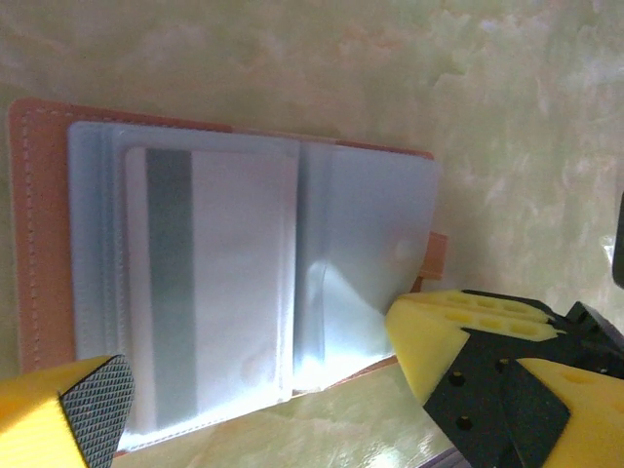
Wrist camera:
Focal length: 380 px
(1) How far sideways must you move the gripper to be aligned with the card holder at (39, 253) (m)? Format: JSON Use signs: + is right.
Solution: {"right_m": -0.075}
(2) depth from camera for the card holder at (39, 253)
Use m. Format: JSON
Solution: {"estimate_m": 0.103}
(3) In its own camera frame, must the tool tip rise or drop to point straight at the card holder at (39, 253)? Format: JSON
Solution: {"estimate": "up"}
